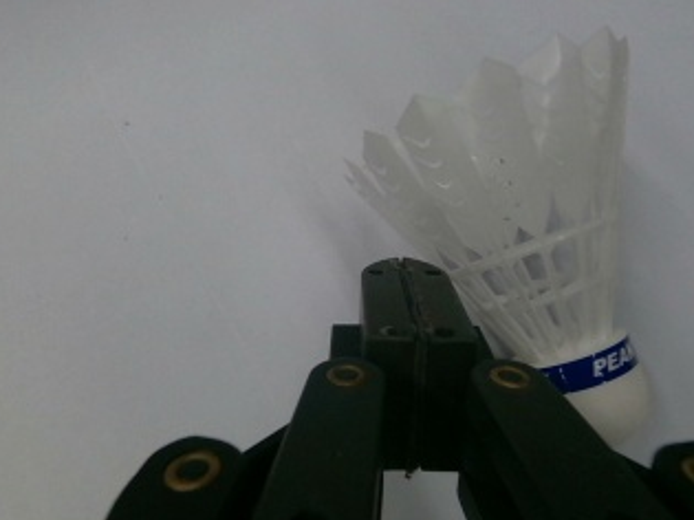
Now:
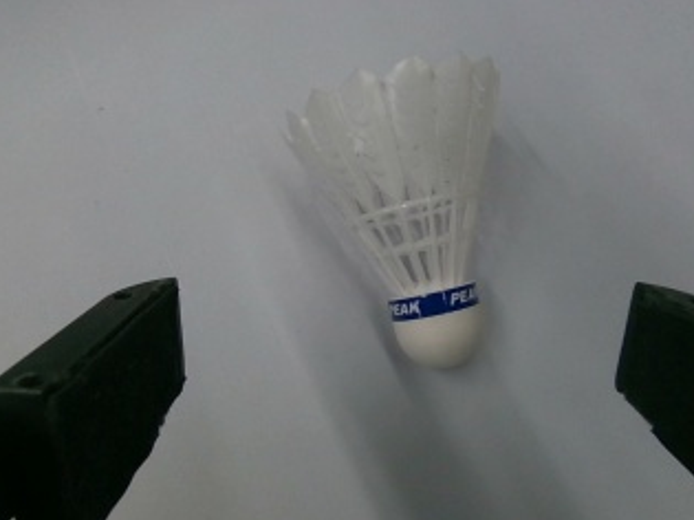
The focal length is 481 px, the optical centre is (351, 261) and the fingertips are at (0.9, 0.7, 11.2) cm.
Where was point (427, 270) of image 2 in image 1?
[578, 323]
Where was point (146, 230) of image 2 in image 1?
[188, 273]
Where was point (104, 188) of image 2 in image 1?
[133, 220]
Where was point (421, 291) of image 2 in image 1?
[567, 356]
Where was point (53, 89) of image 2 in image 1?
[68, 101]
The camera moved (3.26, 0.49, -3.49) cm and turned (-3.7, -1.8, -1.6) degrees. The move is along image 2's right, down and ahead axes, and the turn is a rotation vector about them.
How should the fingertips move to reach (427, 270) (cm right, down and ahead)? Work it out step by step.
In image 1: (578, 323)
Lens distortion: small
Without the rotation = (578, 323) rotated by (3.7, 1.8, 1.6) degrees = (594, 299)
Disparity in x = 594 - 427 = 167 px
Pixels from centre = 594 - 351 = 243 px
Depth = (focal length × move right - pixels from centre × move ahead) / disparity = (481 × 3.26 - 243 × (-3.49)) / 167 = (1568.06 - (-848.07)) / 167 = 2416.13 / 167 = 14.5 cm
Right of the camera = (x - centre x) × depth / focal length = (427 - 351) × 14.5 / 481 = 2.3 cm
Down from the camera = (y - centre y) × depth / focal length = (270 - 261) × 14.5 / 481 = 0.3 cm
From the fingertips = (right, down, depth) - fingertips = (2.3, 0.3, 14.5) - (0.9, 0.7, 11.2) = (1.4, -0.4, 3.3) cm
Between the fingers? no
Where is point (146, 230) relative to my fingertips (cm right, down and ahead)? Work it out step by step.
In image 1: (188, 273)
Lens distortion: small
Without the rotation = (188, 273) rotated by (3.7, 1.8, 1.6) degrees = (205, 238)
Disparity in x = 205 - 146 = 59 px
Pixels from centre = 205 - 351 = -146 px
Depth = (focal length × move right - pixels from centre × move ahead) / disparity = (481 × 3.26 - (-146) × (-3.49)) / 59 = (1568.06 - 509.54) / 59 = 1058.52 / 59 = 17.9 cm
Right of the camera = (x - centre x) × depth / focal length = (146 - 351) × 17.9 / 481 = -7.6 cm
Down from the camera = (y - centre y) × depth / focal length = (230 - 261) × 17.9 / 481 = -1.2 cm
From the fingertips = (right, down, depth) - fingertips = (-7.6, -1.2, 17.9) - (0.9, 0.7, 11.2) = (-8.5, -1.9, 6.7) cm
Between the fingers? no
